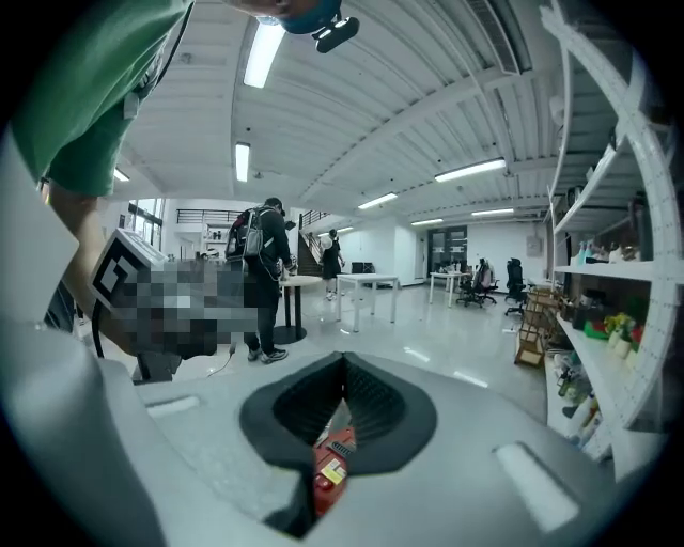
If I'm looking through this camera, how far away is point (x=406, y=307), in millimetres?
The distance from the camera to point (x=406, y=307) is 3381 mm.
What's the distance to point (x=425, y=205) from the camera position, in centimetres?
Point (x=425, y=205) lies at roughly 458.2 cm from the camera.
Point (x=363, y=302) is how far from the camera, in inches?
In this image, the depth of point (x=363, y=302) is roughly 147.0 in.
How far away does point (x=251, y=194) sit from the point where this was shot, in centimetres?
Seen from the camera, point (x=251, y=194) lies at a depth of 379.3 cm.
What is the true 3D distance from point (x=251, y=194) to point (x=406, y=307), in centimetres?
The segment joining point (x=251, y=194) and point (x=406, y=307) has a length of 485.8 cm.
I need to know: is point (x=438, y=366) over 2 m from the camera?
no
